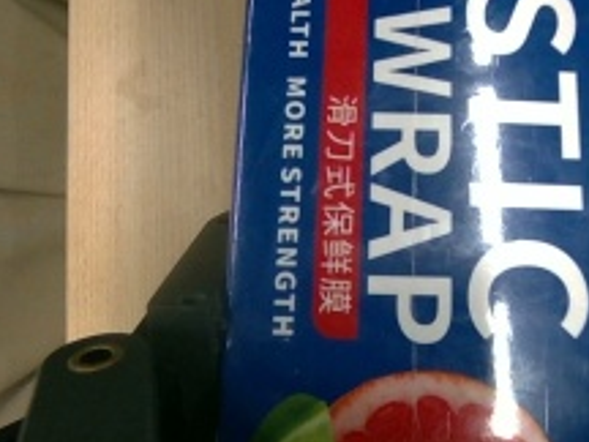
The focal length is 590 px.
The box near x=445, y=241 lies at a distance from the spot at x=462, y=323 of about 0.010 metres.
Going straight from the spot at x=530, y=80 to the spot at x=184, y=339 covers 0.056 metres.
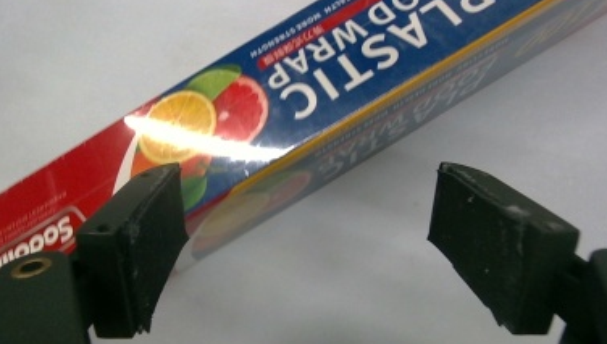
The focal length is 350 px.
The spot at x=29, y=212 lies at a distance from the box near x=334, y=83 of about 0.124 metres.
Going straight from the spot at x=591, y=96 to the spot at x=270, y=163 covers 0.155 metres.
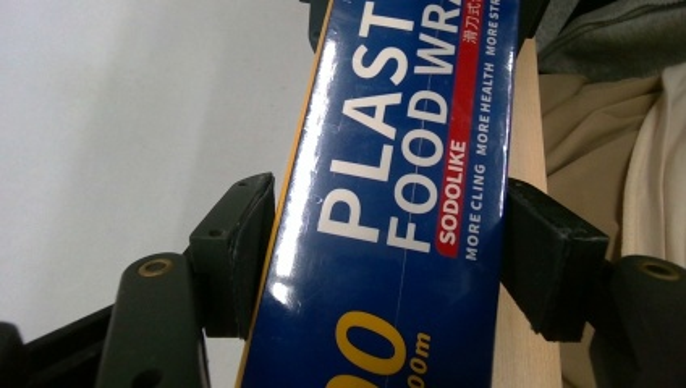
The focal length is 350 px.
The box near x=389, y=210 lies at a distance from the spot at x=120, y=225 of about 0.161 metres.
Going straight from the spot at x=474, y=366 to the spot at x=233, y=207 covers 0.062 metres.
